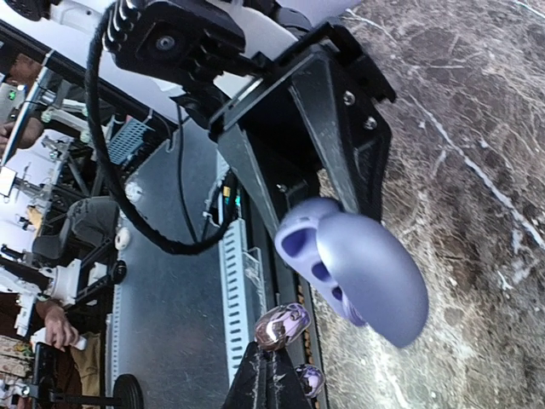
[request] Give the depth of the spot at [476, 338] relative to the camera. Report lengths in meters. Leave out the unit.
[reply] 0.171
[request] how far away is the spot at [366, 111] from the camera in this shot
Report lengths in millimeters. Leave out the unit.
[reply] 131
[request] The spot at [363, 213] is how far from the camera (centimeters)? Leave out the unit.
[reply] 10.1
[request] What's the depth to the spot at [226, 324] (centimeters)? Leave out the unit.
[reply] 34.3
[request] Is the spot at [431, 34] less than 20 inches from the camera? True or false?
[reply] True.
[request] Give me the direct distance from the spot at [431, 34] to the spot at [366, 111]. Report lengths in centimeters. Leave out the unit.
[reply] 29.5
